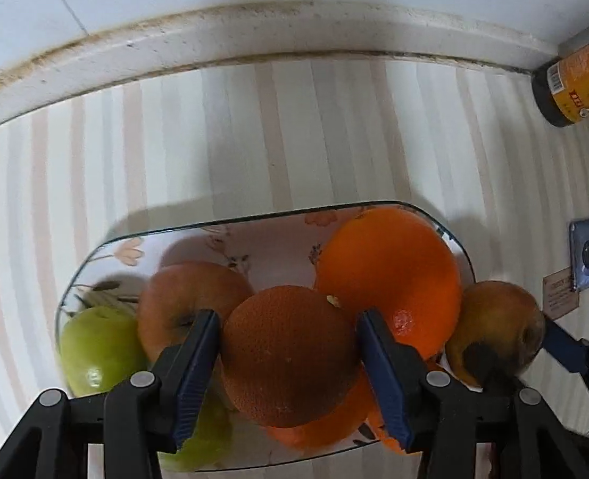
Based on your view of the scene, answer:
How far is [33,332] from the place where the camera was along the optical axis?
177 mm

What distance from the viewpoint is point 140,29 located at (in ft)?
0.493

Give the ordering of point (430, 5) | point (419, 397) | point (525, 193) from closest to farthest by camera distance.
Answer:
point (419, 397) → point (430, 5) → point (525, 193)

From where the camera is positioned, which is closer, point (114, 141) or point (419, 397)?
point (419, 397)

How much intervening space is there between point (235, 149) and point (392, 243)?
0.117 meters

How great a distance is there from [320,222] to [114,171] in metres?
0.138

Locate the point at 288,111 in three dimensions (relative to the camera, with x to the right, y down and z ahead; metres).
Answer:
(-0.004, -0.085, 0.205)

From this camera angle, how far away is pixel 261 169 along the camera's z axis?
203mm

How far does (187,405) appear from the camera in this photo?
0.076 meters

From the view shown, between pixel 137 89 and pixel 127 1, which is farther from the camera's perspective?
pixel 137 89

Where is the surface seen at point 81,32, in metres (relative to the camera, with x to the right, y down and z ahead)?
(-0.129, -0.125, 0.136)

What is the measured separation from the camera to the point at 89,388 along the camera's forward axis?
132 mm

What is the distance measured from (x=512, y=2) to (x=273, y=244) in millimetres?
249

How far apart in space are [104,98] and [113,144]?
0.038 metres

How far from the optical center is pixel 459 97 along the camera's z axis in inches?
8.88

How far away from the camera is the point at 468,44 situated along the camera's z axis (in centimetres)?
20.3

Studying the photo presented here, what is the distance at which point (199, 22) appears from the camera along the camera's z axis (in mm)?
157

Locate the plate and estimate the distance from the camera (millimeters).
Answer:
(249,451), 177 millimeters
